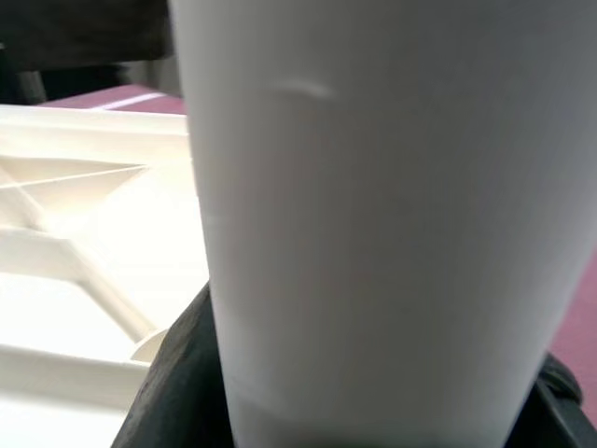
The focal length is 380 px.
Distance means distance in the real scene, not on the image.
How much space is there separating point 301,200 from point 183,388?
0.034 metres

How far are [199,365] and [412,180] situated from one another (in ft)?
0.140

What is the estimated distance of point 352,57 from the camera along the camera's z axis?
38mm

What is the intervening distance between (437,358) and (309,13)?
4.7cm

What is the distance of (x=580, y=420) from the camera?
0.059 metres

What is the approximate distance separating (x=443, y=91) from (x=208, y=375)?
52 millimetres

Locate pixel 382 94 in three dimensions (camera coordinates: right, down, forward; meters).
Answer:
(0.008, -0.012, 0.039)

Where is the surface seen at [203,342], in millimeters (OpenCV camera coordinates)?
(-16, 20, 61)

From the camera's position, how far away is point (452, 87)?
38 mm

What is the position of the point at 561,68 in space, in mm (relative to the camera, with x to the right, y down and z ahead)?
(26, -15, 38)

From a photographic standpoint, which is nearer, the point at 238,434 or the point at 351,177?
the point at 351,177

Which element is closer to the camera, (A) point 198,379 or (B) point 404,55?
(B) point 404,55

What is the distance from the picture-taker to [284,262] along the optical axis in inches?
1.98

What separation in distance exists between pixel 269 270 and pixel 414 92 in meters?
0.029

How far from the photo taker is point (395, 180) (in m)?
0.043

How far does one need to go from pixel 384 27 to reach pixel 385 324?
0.118ft

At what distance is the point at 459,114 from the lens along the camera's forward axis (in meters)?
0.039

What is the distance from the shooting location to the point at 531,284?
50 millimetres

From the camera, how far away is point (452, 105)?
0.128ft

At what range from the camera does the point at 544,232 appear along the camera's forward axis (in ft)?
0.151

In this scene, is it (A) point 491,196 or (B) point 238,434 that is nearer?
(A) point 491,196
